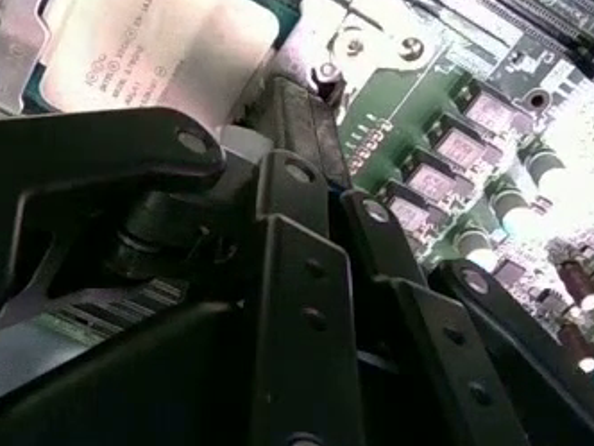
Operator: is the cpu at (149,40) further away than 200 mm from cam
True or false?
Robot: False.
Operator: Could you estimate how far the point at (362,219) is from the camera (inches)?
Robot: 5.0 in.
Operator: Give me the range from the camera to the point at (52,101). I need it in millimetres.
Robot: 151 mm.
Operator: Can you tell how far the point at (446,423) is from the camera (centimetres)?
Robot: 8.4 cm.
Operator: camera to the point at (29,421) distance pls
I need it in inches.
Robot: 2.5 in.
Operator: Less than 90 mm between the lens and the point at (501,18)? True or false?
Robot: False.
